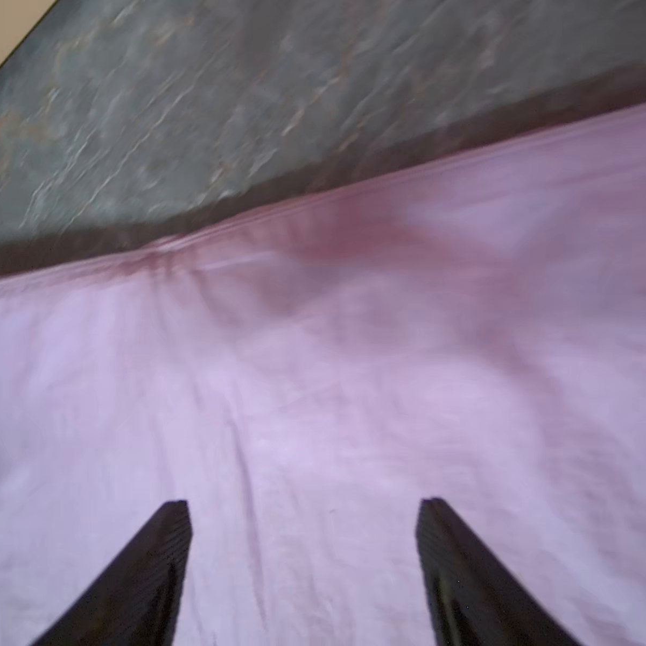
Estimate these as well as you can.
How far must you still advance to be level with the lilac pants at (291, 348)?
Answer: 7.0 cm
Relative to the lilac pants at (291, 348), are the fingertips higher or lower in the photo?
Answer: lower
